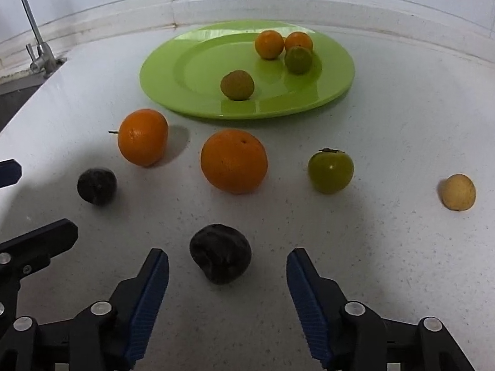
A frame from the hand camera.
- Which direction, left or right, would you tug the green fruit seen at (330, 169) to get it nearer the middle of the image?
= left
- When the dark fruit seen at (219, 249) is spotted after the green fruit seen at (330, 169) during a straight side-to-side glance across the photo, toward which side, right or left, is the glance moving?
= left
